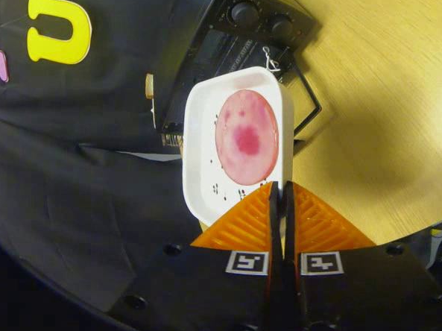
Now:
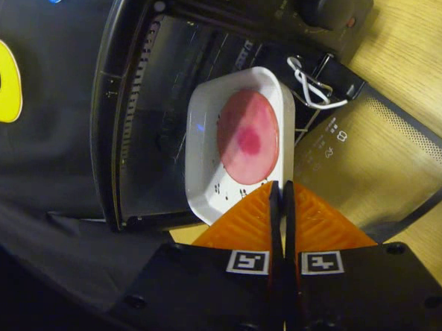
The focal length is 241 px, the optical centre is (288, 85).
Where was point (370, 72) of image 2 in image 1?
[308, 58]
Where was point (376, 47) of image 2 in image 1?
[315, 46]
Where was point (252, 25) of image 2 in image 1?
[248, 34]
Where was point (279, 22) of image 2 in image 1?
[258, 33]
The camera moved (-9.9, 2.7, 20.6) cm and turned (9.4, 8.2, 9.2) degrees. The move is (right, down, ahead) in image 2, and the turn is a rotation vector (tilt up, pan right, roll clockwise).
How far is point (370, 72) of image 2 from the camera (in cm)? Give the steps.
Same point in image 1: (308, 58)
Lens distortion: too large to triangulate
Estimated depth ≈ 20.4 cm
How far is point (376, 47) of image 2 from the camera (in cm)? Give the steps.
Same point in image 1: (315, 46)
Lens distortion: too large to triangulate
Estimated depth ≈ 20.2 cm
